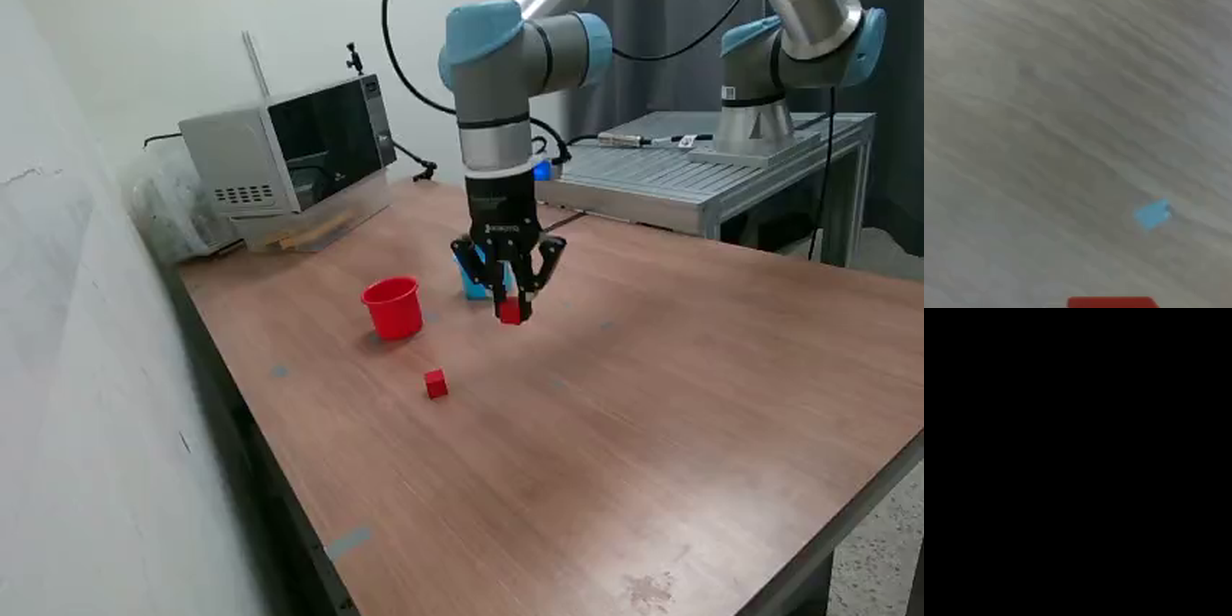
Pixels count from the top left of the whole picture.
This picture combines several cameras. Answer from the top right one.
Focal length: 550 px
Q: Compute the real length of the small blue tape scrap at pixel x=1152, y=214. Reply in plain English.
A: About 16 mm, I think.
Q: What depth does the camera see the small blue tape scrap at pixel x=1152, y=214 at? Reply in plain English.
A: About 255 mm from the camera.
Q: width of the small blue tape scrap at pixel x=1152, y=214? Reply in plain English.
A: It's about 11 mm across.
